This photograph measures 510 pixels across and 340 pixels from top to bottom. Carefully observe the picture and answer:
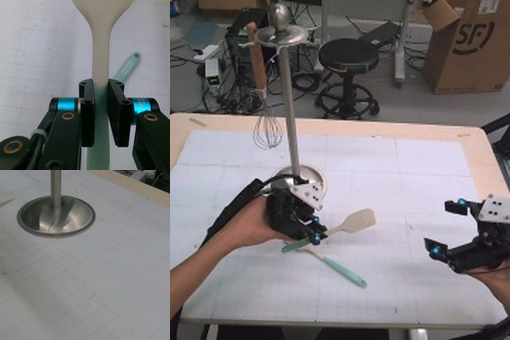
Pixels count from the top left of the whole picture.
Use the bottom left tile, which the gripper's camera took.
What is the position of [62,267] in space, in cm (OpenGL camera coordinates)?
(-3.5, -1.8, -34.0)

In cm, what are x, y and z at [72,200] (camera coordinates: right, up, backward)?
(-2.7, 10.8, -47.5)

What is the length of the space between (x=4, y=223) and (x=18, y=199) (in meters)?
0.091

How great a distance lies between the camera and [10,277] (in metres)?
0.316

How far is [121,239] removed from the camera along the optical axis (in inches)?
15.80

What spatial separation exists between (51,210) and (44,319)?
234mm

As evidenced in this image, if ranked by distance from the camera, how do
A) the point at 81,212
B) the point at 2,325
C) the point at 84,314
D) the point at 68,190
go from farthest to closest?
the point at 68,190
the point at 81,212
the point at 84,314
the point at 2,325

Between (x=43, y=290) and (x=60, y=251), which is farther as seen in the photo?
(x=60, y=251)

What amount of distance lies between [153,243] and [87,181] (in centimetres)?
25.2

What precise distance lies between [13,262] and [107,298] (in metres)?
0.146

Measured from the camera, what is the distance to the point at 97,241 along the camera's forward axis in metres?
0.394

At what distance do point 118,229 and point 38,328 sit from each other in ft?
0.764

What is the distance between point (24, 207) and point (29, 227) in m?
0.072

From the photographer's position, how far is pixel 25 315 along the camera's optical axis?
0.272 meters

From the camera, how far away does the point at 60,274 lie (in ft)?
1.078

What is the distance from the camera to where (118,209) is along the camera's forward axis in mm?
475

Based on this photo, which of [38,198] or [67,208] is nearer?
[67,208]

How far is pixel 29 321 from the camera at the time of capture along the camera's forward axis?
0.877 feet

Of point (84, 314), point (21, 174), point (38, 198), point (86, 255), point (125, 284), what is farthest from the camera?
point (21, 174)

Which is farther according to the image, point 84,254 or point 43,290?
point 84,254

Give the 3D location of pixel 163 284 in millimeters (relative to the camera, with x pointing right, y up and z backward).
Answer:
(101, -39, -332)

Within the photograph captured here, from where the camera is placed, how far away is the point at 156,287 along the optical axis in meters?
0.326

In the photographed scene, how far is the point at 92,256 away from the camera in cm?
36.3
